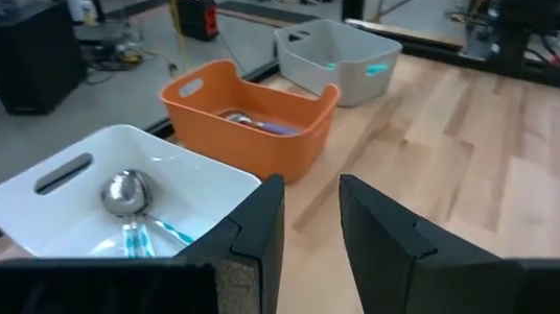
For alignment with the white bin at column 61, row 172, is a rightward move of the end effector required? no
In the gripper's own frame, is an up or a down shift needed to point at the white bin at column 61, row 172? Down.
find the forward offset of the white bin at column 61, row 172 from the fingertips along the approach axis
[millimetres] 185 millimetres.
